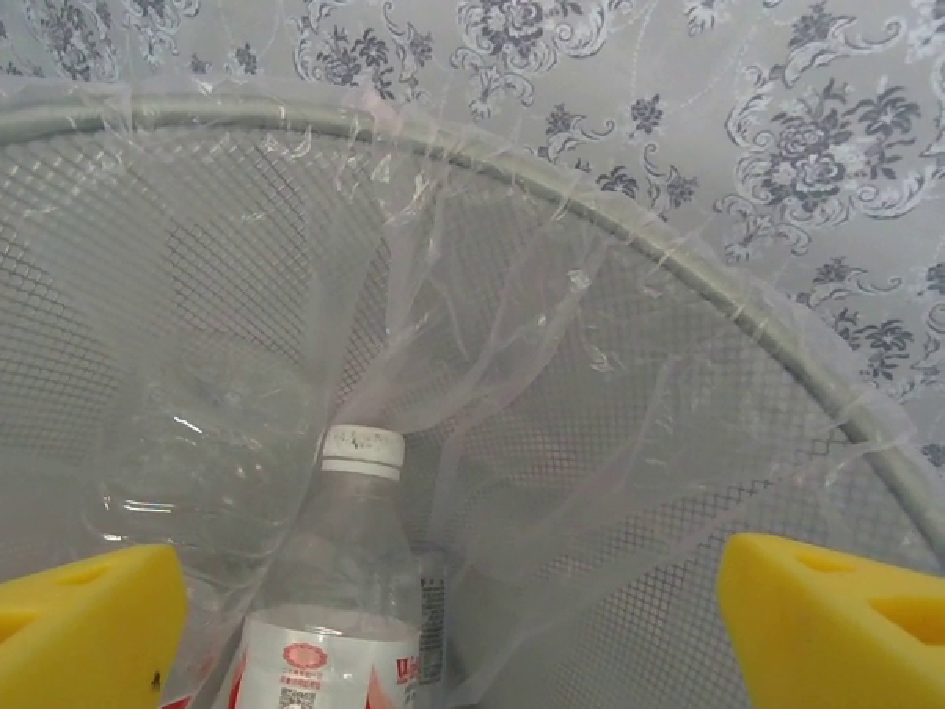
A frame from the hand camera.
1. How should I move, left or right, to get my gripper in line with the bin near (694, 272)?
Right!
2. Is the white-capped bottle near (333, 587) to the gripper's left or to its right?
Left, no doubt.
3. Using the camera on my hand, how far up or down is the bin near (694, 272) from where I point? Report lengths in mm.
19 mm up.
4. Give me the range from the camera to the bin near (694, 272). Report lengths in mm.
Somewhere near 159 mm.
